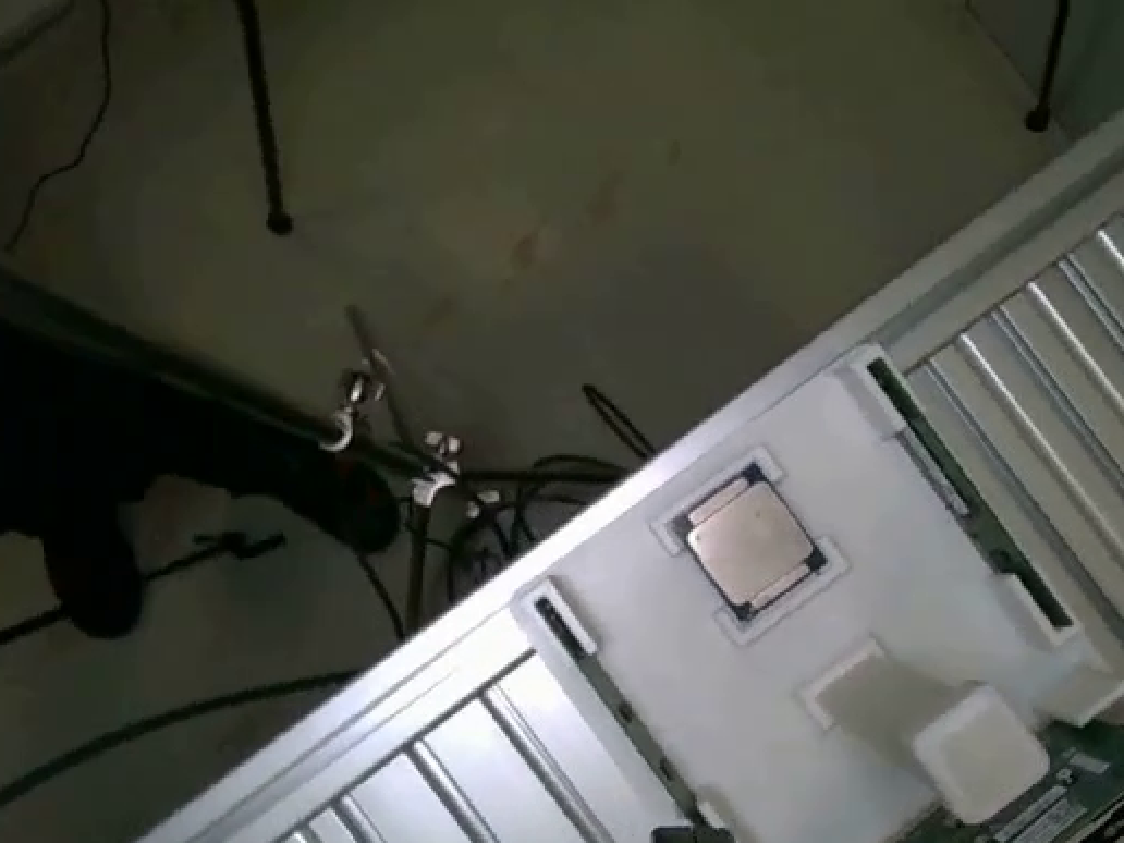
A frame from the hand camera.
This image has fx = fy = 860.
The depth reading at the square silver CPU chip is 354 mm.
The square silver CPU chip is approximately 44 mm in width.
